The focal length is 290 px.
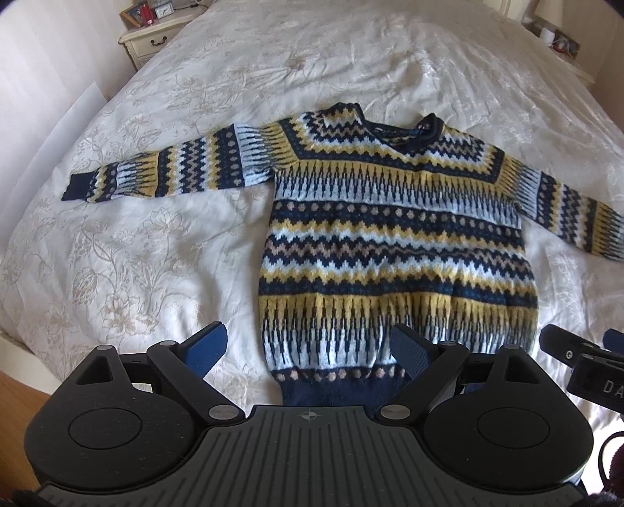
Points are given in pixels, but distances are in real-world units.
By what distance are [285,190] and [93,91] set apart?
4.786 ft

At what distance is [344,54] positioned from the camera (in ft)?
1.848

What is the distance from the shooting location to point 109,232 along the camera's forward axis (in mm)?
353

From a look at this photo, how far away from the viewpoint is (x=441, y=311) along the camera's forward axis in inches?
12.18

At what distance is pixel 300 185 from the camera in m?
0.394

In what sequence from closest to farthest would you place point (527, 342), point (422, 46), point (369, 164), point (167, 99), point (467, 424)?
point (467, 424) < point (527, 342) < point (369, 164) < point (167, 99) < point (422, 46)

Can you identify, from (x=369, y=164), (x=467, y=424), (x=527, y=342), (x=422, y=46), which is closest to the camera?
(x=467, y=424)

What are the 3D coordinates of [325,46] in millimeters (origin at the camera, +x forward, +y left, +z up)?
(585, -45, 545)

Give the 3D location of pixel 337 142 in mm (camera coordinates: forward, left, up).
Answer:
(430, -46, 188)

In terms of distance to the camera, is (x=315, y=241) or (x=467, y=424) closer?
(x=467, y=424)

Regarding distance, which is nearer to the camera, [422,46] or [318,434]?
[318,434]

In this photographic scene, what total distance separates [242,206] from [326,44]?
54.0 cm

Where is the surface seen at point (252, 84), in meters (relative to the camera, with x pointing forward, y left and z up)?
(0.509, 0.114, 0.364)

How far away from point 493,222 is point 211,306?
1.326 feet

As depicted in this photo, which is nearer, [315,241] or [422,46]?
[315,241]

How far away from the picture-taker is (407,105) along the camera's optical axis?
46.7cm

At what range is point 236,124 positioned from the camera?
16.82 inches

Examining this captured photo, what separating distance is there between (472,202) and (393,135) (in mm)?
170

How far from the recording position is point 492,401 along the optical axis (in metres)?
0.057

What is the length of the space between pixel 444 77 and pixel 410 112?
21.5 cm

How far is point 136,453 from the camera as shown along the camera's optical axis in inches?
1.63

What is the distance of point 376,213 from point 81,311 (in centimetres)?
42.9

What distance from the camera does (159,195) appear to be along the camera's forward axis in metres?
0.391
